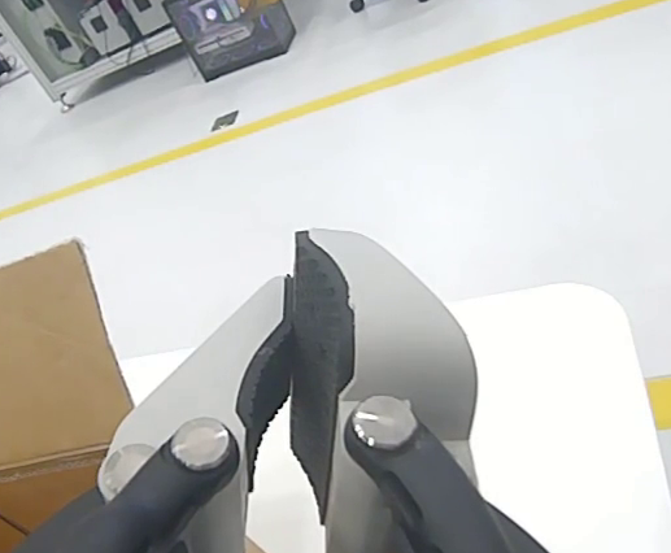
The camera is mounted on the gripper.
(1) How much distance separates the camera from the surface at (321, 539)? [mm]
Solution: 440mm.
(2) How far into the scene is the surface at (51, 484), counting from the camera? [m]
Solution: 0.364m.
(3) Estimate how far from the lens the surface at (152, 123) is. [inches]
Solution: The depth is 115.9in.
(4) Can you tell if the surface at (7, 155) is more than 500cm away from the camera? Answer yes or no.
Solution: No
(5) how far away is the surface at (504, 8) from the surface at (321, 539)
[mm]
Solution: About 2301mm, straight-line.
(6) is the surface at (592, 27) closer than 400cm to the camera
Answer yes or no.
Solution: Yes
